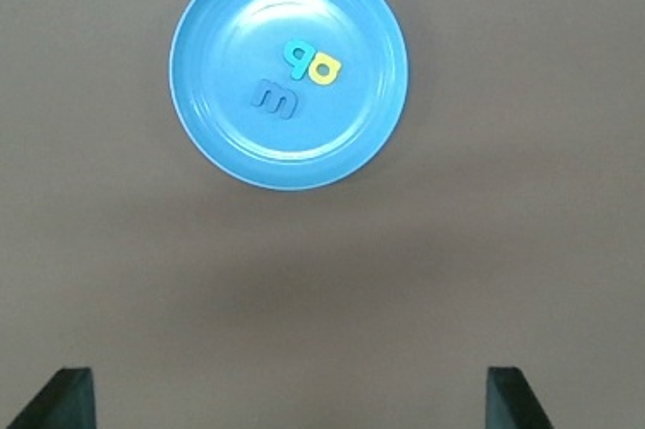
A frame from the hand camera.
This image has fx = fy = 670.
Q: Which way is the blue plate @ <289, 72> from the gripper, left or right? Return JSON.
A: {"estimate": "left"}
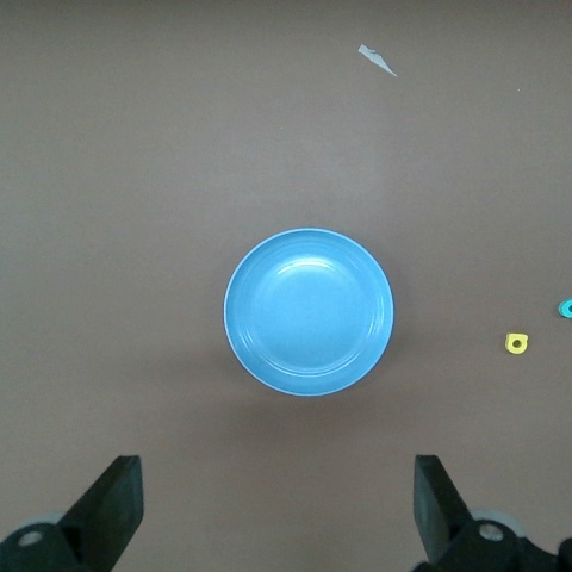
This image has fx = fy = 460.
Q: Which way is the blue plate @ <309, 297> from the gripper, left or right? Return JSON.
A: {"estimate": "right"}
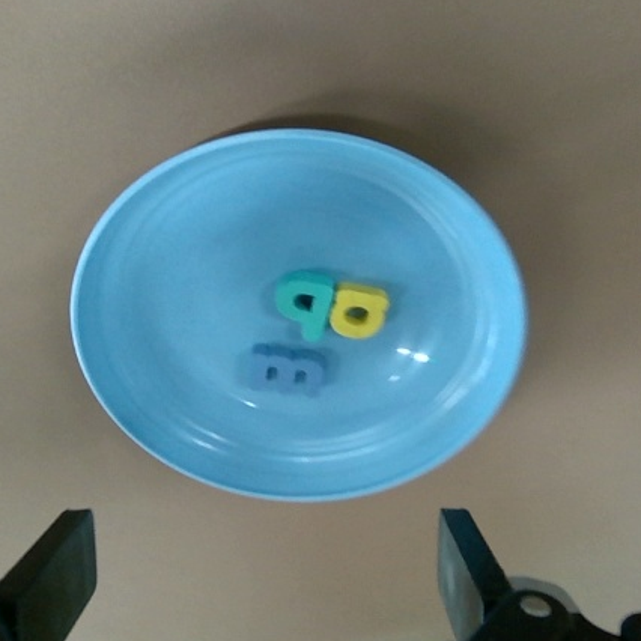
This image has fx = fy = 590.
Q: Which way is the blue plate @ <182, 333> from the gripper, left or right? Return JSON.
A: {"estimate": "left"}
